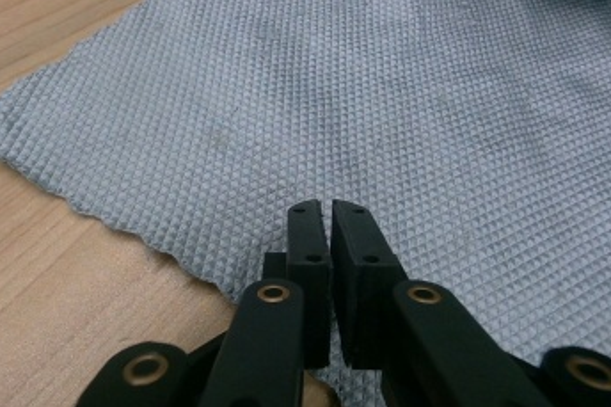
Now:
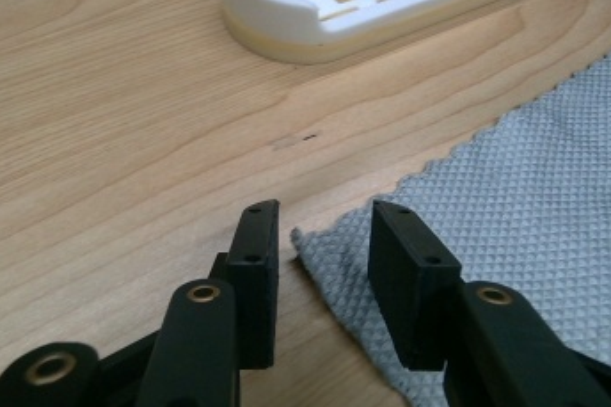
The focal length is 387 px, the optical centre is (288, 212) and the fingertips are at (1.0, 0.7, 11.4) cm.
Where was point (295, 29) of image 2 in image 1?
out of view
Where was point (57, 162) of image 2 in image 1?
out of view
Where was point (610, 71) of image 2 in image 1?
out of view
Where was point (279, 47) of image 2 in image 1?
out of view
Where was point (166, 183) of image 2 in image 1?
out of view
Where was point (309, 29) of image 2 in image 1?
out of view
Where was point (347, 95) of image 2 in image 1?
out of view
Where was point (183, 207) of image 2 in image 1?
out of view
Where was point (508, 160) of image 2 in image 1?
[172, 13]
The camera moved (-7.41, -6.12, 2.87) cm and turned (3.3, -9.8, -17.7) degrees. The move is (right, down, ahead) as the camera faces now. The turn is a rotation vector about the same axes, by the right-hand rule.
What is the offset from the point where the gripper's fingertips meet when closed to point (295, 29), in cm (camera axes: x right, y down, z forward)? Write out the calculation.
Same point in image 1: out of view, so can't triangulate
Depth by eye: about 14.4 cm
Right of the camera = (x - centre x) * depth / focal length = (295 - 288) * 14.4 / 387 = 0.3 cm
Down from the camera = (y - centre y) * depth / focal length = (29 - 212) * 14.4 / 387 = -6.8 cm
From the fingertips = (right, down, depth) - fingertips = (0.3, -6.8, 14.4) - (1.0, 0.7, 11.4) = (-0.7, -7.5, 3.0) cm
Between the fingers? no
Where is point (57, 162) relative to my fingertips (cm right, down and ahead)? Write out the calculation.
Same point in image 1: out of view, so can't triangulate
Depth by eye: about 12.5 cm
Right of the camera = (x - centre x) * depth / focal length = (57 - 288) * 12.5 / 387 = -7.5 cm
Down from the camera = (y - centre y) * depth / focal length = (162 - 212) * 12.5 / 387 = -1.6 cm
From the fingertips = (right, down, depth) - fingertips = (-7.5, -1.6, 12.5) - (1.0, 0.7, 11.4) = (-8.5, -2.3, 1.1) cm
Between the fingers? no
